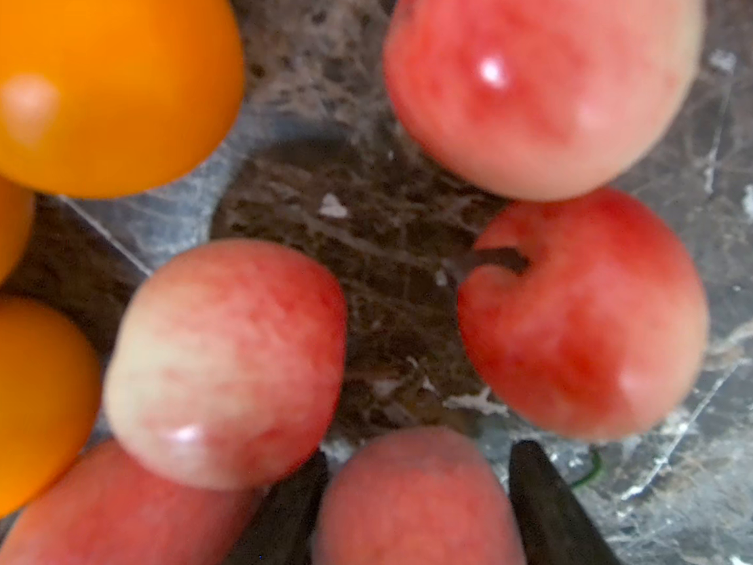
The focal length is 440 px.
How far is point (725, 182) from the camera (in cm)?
8.2
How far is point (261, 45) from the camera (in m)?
0.069
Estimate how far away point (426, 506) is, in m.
0.069
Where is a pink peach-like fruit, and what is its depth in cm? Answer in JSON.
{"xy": [411, 527], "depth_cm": 6.7}
